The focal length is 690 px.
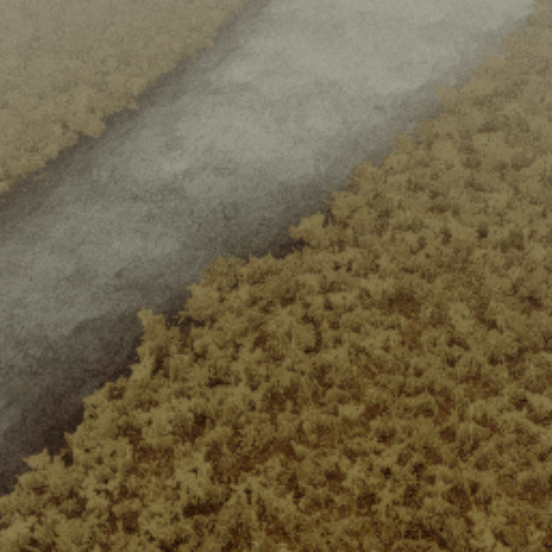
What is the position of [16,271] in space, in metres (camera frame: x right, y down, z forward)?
(-5.44, -0.18, 14.51)

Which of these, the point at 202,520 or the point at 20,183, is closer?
the point at 202,520

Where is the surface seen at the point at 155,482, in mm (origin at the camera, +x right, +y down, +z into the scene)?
(-1785, 2961, 10753)

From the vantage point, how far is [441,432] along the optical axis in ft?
36.1

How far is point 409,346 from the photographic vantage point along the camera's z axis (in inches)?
480

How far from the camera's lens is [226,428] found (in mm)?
10875

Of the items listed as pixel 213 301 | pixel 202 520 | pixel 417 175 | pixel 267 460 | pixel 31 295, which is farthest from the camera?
pixel 417 175

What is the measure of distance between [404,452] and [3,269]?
902 cm

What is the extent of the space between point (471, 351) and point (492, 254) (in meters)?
2.05

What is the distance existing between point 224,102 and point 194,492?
11762mm

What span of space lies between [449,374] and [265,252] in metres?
4.58

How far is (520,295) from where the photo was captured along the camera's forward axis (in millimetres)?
12617

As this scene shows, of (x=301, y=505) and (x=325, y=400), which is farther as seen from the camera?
(x=325, y=400)

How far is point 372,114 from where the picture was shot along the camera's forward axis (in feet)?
58.5

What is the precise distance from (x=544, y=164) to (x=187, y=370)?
8.92m

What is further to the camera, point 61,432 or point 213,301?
point 213,301

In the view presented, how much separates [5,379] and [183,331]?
3.20 m

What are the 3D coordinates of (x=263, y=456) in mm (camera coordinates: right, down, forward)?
(-196, 2643, 10957)

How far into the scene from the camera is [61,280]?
560 inches

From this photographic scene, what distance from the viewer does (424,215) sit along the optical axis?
13.9 meters

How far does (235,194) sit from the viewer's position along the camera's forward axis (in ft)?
51.9

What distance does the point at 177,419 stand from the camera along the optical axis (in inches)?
440

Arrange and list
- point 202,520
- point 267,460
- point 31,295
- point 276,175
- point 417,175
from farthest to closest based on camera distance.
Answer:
point 276,175 → point 417,175 → point 31,295 → point 267,460 → point 202,520
